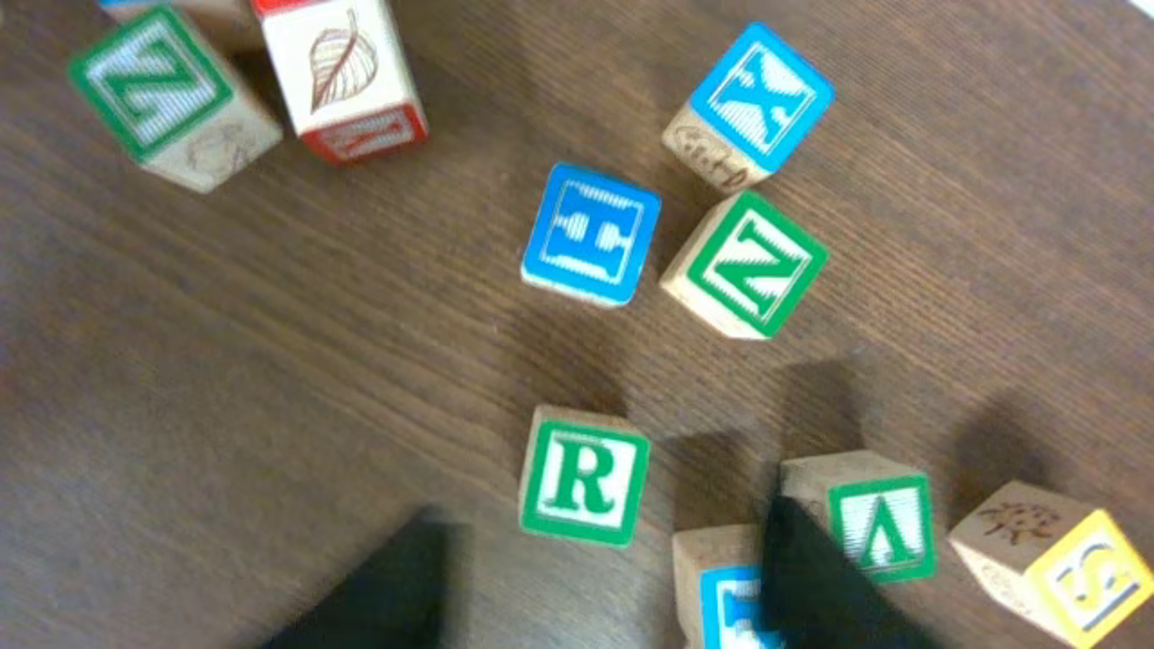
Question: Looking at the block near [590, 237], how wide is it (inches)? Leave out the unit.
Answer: 1.2

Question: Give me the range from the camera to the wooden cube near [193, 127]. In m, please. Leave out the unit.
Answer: 0.146

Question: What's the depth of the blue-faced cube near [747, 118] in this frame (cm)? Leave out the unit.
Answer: 15.7

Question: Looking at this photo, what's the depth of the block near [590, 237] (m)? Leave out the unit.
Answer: 0.153

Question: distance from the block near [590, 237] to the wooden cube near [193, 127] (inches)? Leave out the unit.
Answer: 4.1

